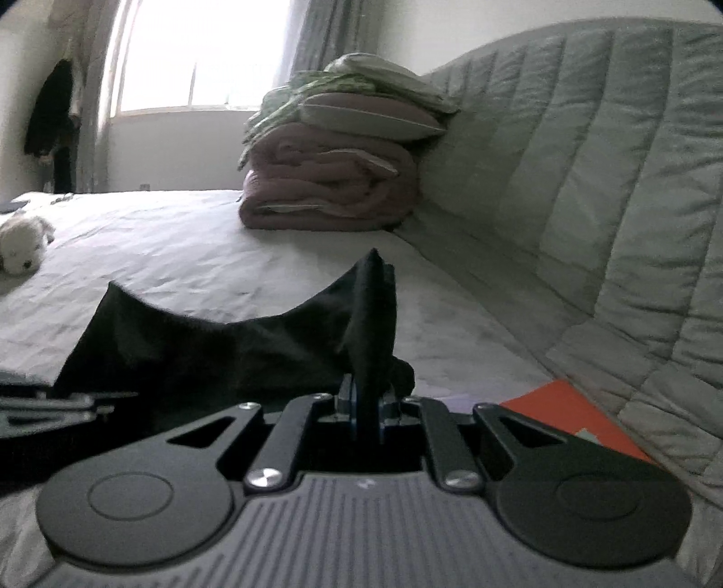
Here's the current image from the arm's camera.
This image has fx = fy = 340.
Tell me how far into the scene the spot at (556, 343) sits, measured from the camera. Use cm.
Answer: 40.0 cm.
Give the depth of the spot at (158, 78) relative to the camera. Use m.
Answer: 1.840 m.
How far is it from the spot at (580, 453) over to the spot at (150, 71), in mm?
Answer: 3075 mm.
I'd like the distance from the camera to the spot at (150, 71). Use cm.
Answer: 179.3 cm.
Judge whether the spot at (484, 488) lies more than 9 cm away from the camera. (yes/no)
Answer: No.
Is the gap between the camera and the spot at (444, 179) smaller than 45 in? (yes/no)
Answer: Yes.
